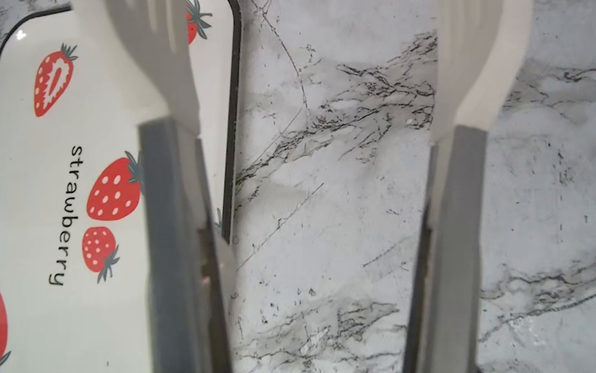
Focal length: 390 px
est. distance the strawberry-print tray @ [29, 187] to the spot at pixel [407, 86]: 342 mm
more distant of the strawberry-print tray @ [29, 187] / the spot at pixel [380, 34]: the strawberry-print tray @ [29, 187]
3D distance between the spot at pixel [589, 28] and the spot at pixel [380, 34]: 131 mm
front-most of the spot at pixel [134, 285], the spot at pixel [407, 86]: the spot at pixel [407, 86]
the spot at pixel [540, 307] distance from lens: 215 mm
the spot at pixel [348, 367] camera depth: 253 mm
estimated depth of the spot at pixel [511, 304]: 221 mm
